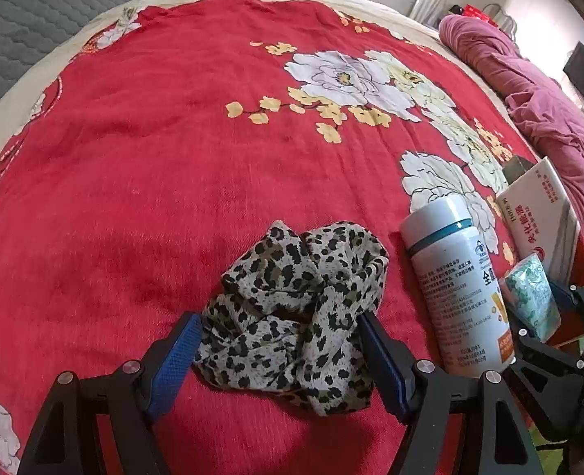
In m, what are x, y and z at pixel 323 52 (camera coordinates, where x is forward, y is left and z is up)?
(0.278, -0.046, 0.254)

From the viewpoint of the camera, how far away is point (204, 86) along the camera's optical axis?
18.6cm

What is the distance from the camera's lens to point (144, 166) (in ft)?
0.435

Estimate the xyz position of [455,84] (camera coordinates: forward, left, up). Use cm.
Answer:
(37.5, -34.6, 32.3)

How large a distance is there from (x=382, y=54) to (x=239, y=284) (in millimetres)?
439

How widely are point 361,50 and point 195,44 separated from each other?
9.78 inches

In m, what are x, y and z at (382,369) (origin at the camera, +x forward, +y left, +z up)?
(0.078, -0.033, -0.047)

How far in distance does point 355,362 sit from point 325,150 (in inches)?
5.42

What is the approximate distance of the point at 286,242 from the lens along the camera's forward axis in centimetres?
10.5

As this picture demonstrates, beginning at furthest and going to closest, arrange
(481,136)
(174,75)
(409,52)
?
1. (409,52)
2. (481,136)
3. (174,75)

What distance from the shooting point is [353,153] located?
6.98 inches

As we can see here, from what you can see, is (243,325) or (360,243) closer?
(243,325)

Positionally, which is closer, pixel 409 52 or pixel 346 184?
pixel 346 184

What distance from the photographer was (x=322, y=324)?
0.092 metres

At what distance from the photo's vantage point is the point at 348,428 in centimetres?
9.3

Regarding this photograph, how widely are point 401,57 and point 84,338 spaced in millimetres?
557

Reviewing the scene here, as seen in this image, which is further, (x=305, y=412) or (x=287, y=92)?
(x=287, y=92)

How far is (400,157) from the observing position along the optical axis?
0.190 m

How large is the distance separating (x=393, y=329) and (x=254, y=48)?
0.327m

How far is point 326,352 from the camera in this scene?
89 mm

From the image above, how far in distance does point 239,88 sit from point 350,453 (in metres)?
0.269

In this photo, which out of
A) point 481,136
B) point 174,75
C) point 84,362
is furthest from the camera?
point 481,136

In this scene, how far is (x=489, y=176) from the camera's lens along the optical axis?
22.1 centimetres
